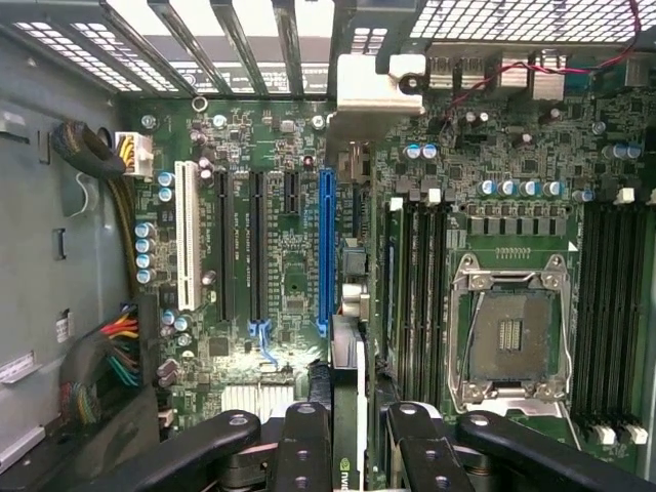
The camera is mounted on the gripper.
Q: Can you estimate how far pixel 285,229 is from pixel 180,231?
[1] 60 millimetres [2] 14 millimetres [3] 123 millimetres [4] 29 millimetres
A: 1
Q: Which is farther out, pixel 520,443 or pixel 359,397?
[1] pixel 520,443 [2] pixel 359,397
A: 2
Q: depth of pixel 180,231
[1] 131 millimetres [2] 407 millimetres [3] 74 millimetres [4] 231 millimetres
A: 4
